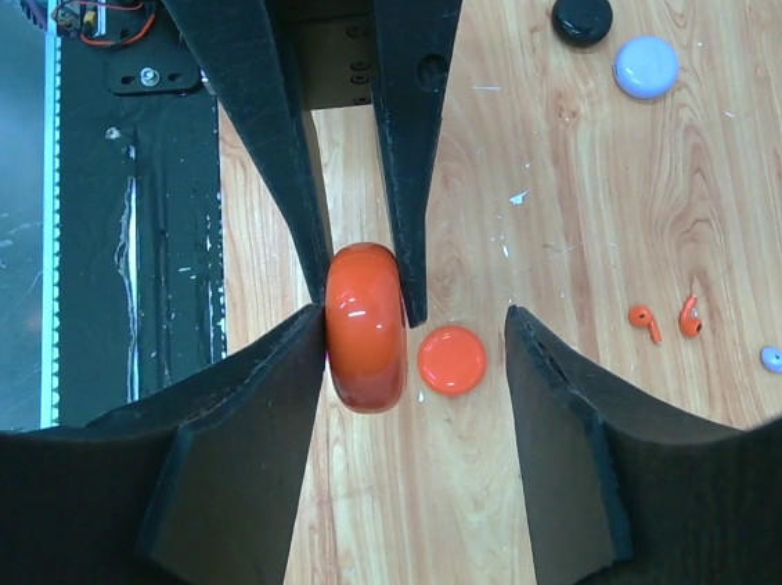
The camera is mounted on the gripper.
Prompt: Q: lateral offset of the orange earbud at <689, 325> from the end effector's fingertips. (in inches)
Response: 7.6 in right, roughly.

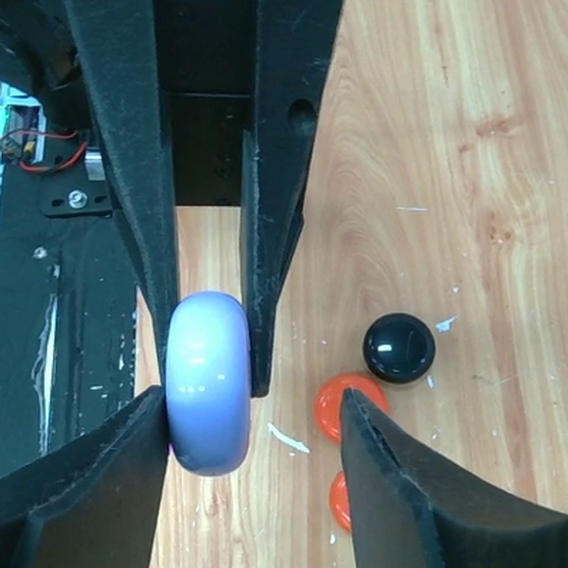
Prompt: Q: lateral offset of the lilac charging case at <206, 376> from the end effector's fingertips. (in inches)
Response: 0.4 in left, roughly.

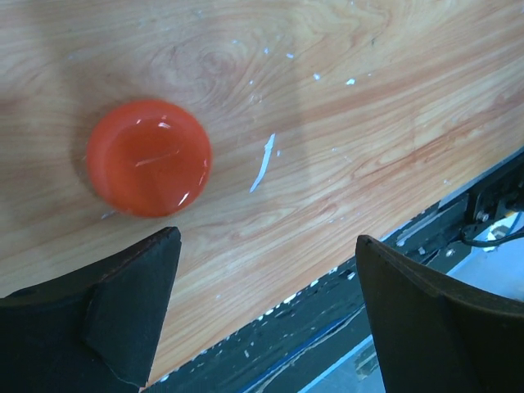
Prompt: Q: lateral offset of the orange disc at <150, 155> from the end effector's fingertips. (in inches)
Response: 1.8 in left, roughly.

